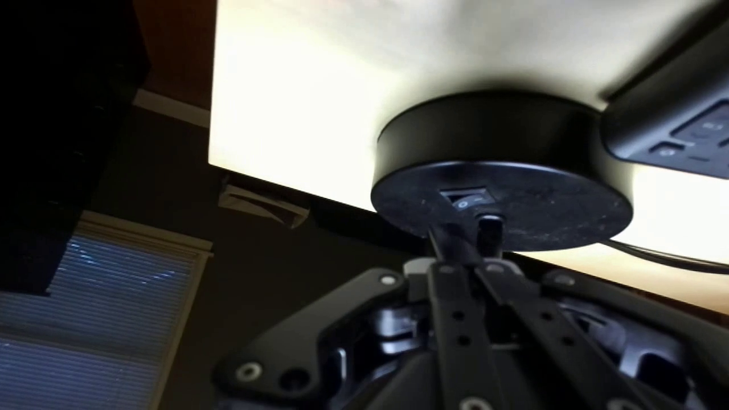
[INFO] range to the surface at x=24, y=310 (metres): 1.93
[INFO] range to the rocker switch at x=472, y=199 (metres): 0.19
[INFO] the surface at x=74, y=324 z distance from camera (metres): 1.98
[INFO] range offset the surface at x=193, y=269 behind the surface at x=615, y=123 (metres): 2.01
